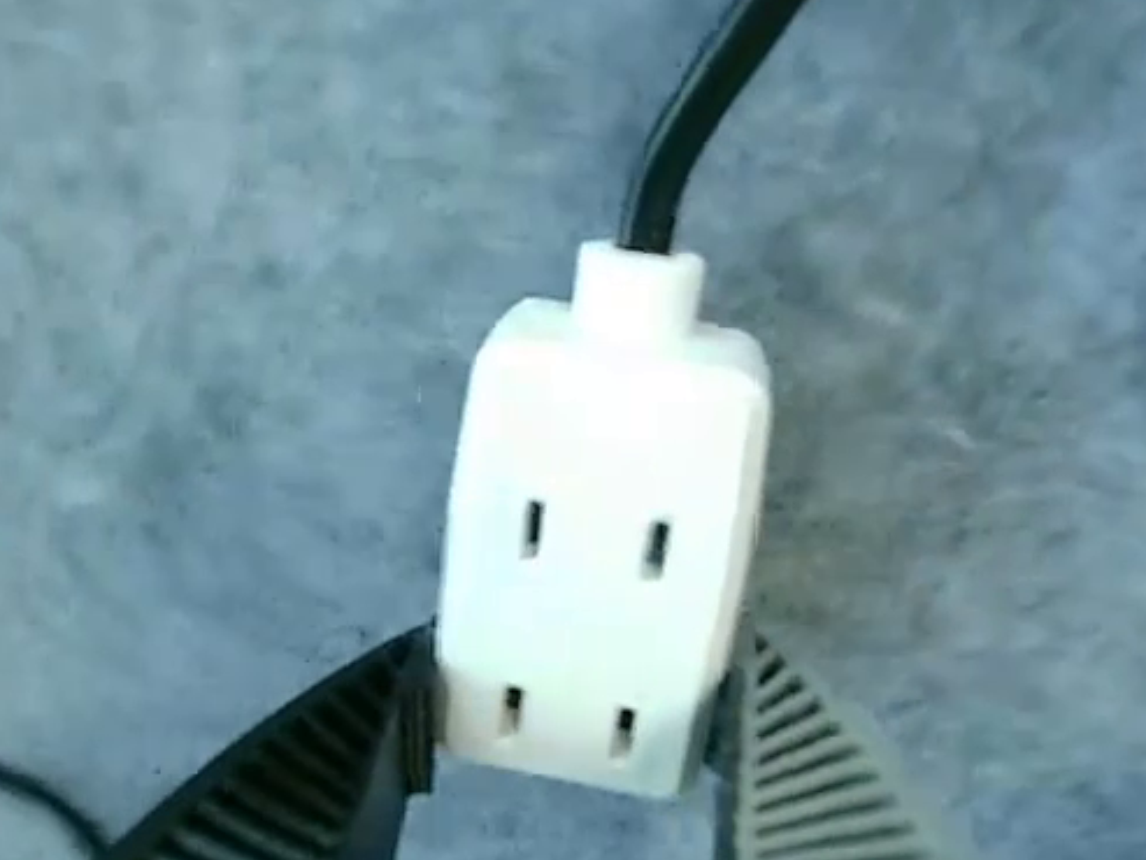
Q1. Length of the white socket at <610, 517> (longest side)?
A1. 6.0 cm

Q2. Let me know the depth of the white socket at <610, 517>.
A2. 11.2 cm

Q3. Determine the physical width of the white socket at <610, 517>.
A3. 3.3 cm

